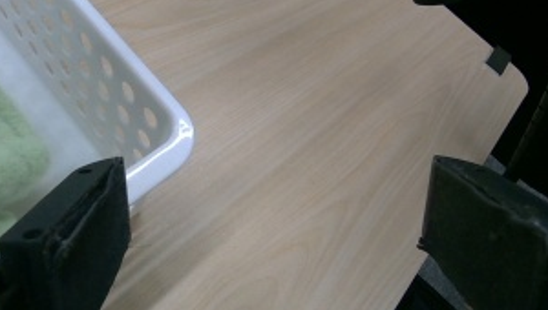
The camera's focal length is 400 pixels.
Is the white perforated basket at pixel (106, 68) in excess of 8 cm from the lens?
yes
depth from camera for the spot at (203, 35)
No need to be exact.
about 29 cm
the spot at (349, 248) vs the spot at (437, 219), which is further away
the spot at (349, 248)
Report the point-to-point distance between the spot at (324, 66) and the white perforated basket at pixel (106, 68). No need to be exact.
about 20 cm
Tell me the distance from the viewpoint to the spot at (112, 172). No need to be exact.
about 9 cm
